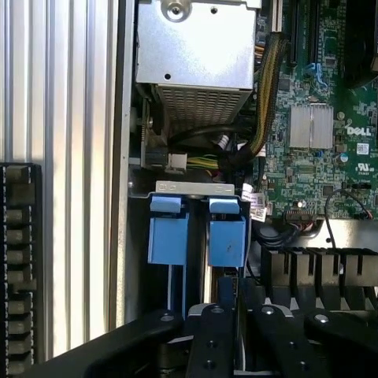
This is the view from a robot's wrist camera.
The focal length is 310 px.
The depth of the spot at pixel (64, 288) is 34.3 centimetres.
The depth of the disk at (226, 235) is 17.7 centimetres.
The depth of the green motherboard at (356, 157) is 31.3 centimetres.
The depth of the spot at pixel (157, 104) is 20.3 centimetres.
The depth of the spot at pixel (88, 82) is 33.7 centimetres.
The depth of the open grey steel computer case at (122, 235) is 16.3 centimetres.
